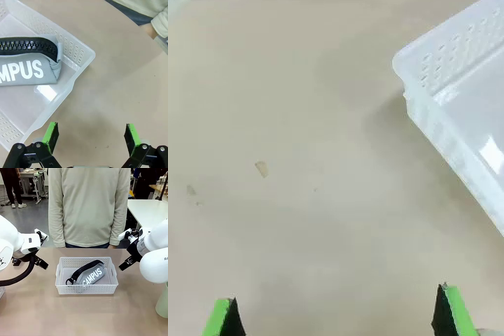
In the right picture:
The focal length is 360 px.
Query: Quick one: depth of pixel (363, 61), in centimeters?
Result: Approximately 26.6 centimeters.
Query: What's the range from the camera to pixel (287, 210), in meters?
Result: Its depth is about 0.250 meters.
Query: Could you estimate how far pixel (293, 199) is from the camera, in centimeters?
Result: Roughly 25.1 centimeters from the viewpoint.
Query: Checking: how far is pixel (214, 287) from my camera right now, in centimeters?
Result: 24.4 centimeters or so.
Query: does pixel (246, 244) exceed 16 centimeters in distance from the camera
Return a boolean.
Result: true
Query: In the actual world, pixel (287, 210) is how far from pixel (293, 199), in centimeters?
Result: Approximately 0.9 centimeters.
